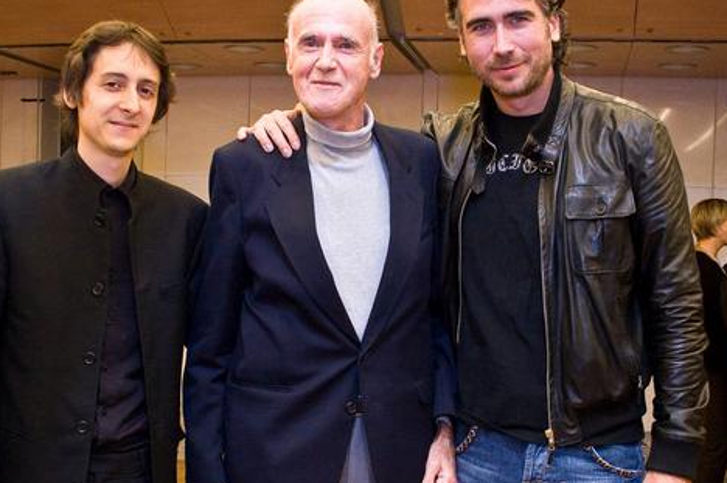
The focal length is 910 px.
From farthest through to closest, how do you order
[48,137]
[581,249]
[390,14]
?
[48,137]
[390,14]
[581,249]

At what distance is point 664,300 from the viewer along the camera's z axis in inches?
72.8

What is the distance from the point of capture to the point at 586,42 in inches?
226

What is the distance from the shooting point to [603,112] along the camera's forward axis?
6.28ft

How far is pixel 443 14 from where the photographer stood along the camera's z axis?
17.6 feet

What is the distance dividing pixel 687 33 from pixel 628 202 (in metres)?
4.06

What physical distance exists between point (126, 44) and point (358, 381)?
912 mm

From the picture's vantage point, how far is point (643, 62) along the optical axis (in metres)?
6.28

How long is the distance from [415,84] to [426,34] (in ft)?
4.40

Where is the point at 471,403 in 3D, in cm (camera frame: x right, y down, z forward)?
(23, 35, 195)

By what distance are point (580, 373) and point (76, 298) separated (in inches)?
41.5

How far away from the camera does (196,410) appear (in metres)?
1.90

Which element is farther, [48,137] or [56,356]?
[48,137]

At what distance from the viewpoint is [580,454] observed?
1835 mm

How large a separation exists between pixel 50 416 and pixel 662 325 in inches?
50.1

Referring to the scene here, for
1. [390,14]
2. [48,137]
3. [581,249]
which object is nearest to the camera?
[581,249]

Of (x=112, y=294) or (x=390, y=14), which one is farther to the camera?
(x=390, y=14)

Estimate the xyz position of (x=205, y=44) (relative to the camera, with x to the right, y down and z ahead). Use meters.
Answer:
(-1.06, -1.32, 6.14)

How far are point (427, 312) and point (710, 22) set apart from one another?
159 inches

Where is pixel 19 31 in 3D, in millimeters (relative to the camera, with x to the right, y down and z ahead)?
(-2280, -1387, 6058)

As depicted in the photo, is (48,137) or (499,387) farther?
(48,137)

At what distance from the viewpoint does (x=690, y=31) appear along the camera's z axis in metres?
5.45

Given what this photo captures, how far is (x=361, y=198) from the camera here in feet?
6.46
